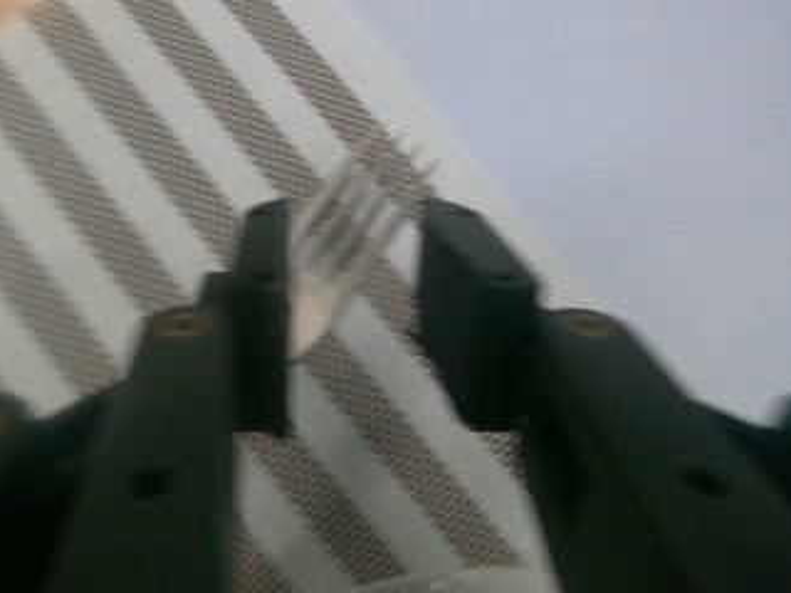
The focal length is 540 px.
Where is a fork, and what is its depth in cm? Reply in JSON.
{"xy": [349, 223], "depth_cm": 13.9}
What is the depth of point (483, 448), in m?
0.132
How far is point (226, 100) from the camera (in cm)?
14.1
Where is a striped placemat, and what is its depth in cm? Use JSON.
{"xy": [25, 198], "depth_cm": 13.0}
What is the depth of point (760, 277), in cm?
15.0
